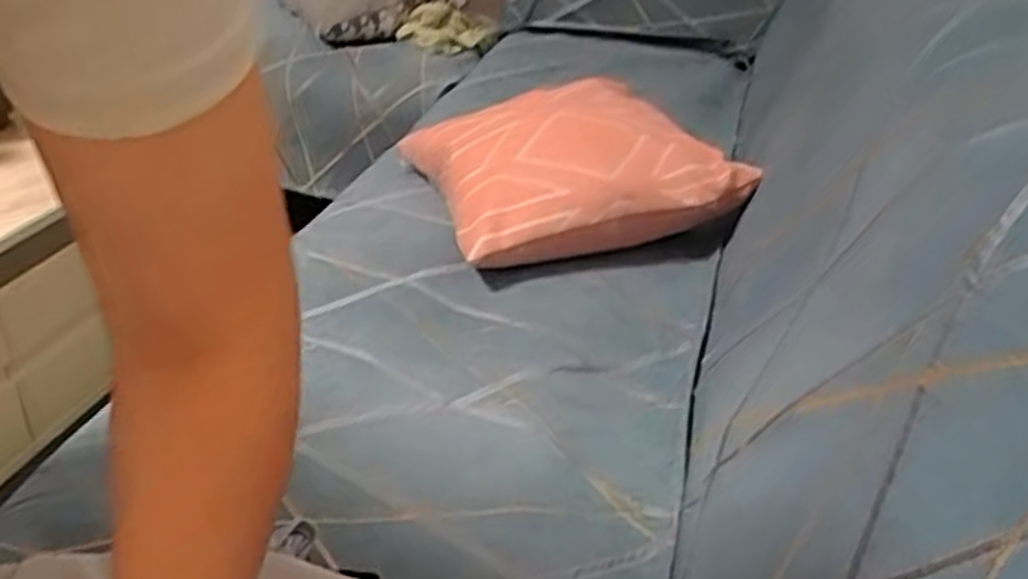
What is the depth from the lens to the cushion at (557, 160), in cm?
118.5
